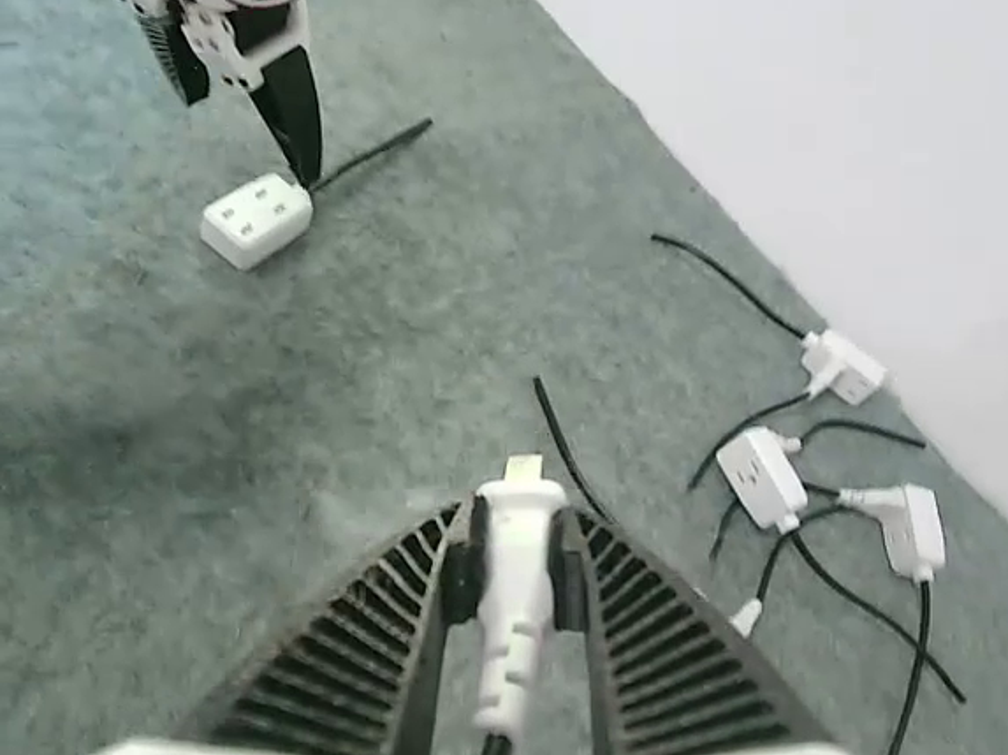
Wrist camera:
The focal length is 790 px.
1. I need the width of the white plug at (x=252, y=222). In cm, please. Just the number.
3.5
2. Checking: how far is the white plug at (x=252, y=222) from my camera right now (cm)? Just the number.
38.7
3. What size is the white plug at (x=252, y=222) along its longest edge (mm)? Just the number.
53
